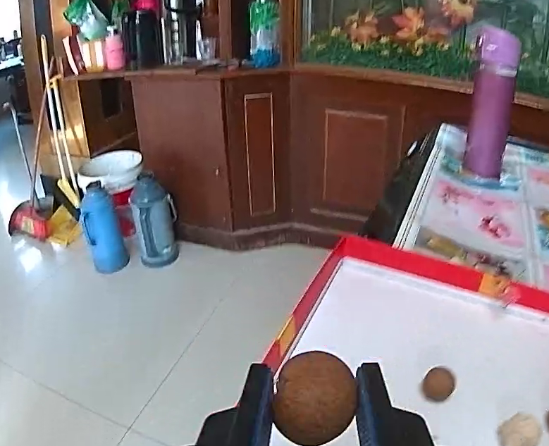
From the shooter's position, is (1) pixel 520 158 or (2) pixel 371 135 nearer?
(1) pixel 520 158

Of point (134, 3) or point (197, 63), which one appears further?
point (134, 3)

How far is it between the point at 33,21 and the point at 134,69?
2.454 feet

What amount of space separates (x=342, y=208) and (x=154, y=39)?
1006mm

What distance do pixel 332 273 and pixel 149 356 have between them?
1098 millimetres

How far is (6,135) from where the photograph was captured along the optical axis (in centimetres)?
362.5

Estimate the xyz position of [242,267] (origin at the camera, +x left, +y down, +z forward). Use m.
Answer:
(0.128, 0.172, 1.692)

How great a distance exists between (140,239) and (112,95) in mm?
799

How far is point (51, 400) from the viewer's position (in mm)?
1114

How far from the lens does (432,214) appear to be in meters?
0.47

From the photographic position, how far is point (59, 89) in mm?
1759

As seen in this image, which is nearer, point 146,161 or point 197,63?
point 197,63

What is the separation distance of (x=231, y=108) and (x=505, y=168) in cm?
106.2

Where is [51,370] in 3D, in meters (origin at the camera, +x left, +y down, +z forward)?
(0.741, 0.456, 1.223)

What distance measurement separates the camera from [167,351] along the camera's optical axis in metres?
1.30

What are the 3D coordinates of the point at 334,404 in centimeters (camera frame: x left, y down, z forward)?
(-1.5, 4.6, 10.3)

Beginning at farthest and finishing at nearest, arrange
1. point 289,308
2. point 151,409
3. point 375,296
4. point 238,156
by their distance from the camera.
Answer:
1. point 238,156
2. point 289,308
3. point 151,409
4. point 375,296

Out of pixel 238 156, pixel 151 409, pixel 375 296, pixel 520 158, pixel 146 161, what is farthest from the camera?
pixel 146 161

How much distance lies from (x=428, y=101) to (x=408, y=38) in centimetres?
23.0

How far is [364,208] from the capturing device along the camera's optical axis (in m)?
1.64

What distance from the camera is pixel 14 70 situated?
336.3cm

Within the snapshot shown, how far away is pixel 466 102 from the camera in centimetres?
128.4

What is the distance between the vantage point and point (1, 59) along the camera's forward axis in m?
3.76
